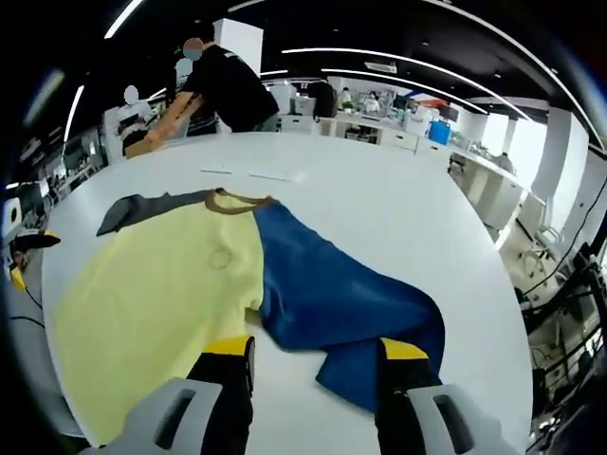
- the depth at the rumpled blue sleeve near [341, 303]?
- 17.9 centimeters
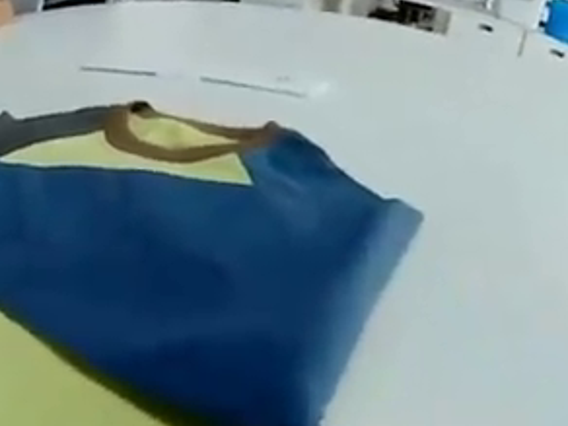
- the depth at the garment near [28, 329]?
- 13.9 centimeters
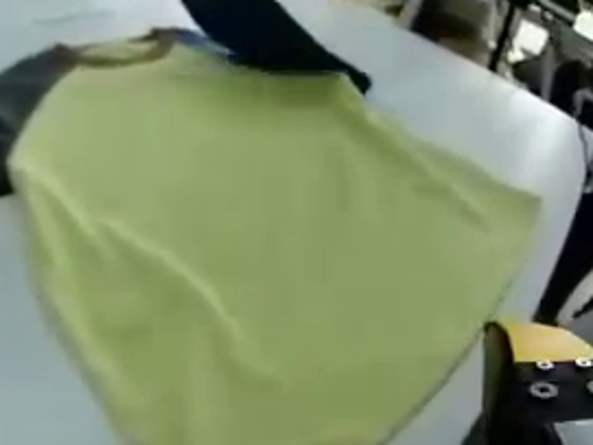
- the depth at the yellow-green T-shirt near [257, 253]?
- 26.5 centimeters
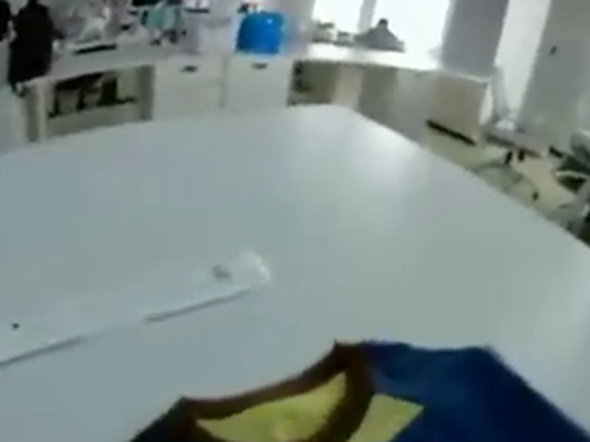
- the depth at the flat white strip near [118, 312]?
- 30.8 centimeters
